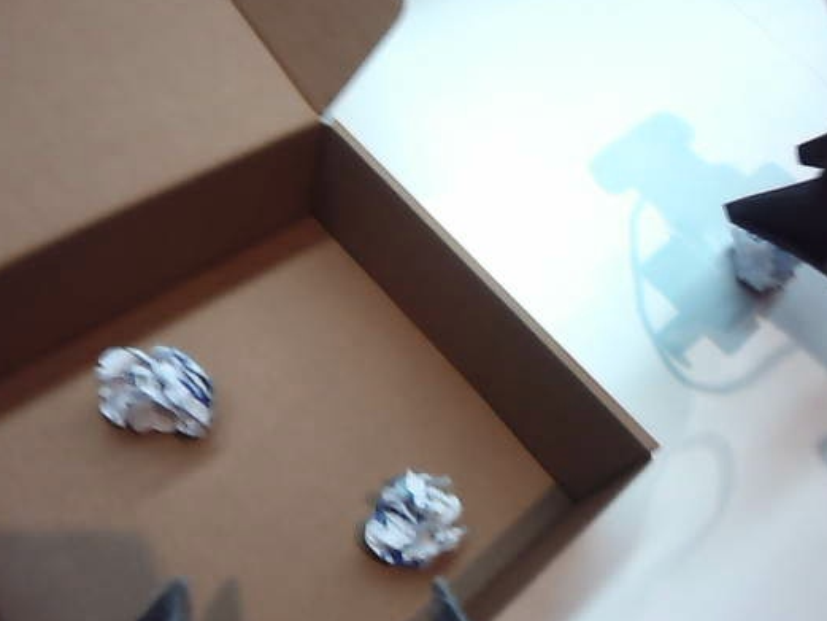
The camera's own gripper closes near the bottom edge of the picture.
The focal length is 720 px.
- Is the paper box at 102,161 to your left, gripper-wise?
= Yes
- How far does the camera sit from the paper box at 102,161 (inches)?
= 10.7
